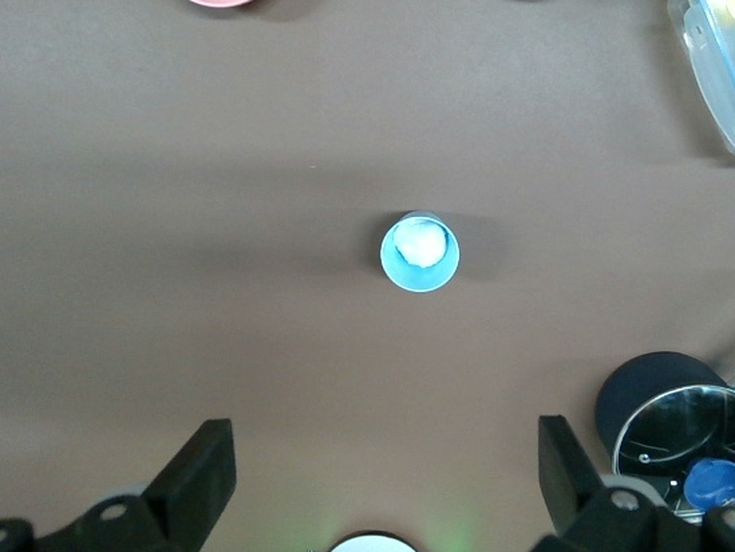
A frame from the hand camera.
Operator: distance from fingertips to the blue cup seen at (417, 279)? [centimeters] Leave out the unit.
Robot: 37.8
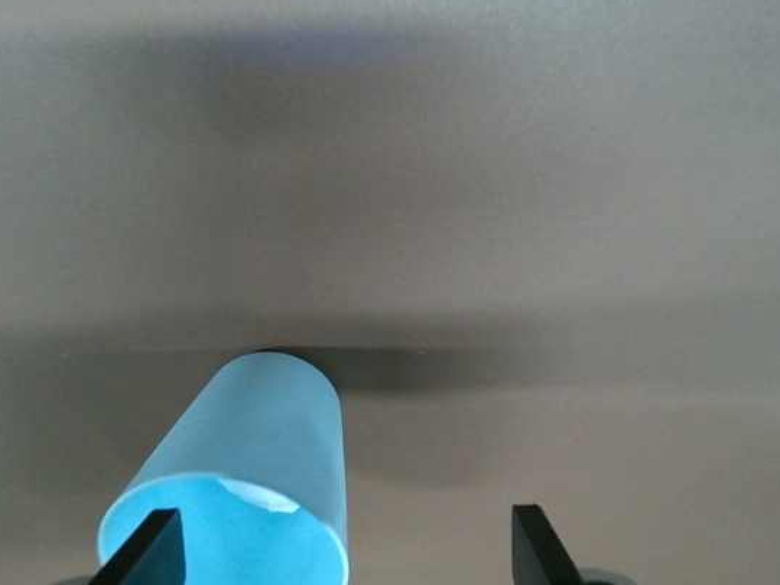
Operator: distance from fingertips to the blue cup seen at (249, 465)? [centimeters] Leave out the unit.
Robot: 3.3
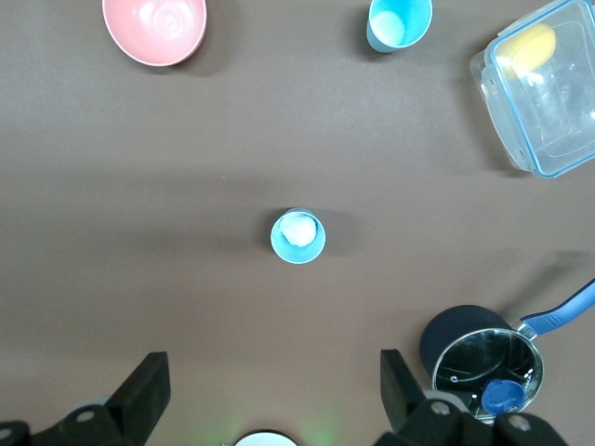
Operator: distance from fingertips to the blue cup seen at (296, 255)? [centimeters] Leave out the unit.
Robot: 37.8
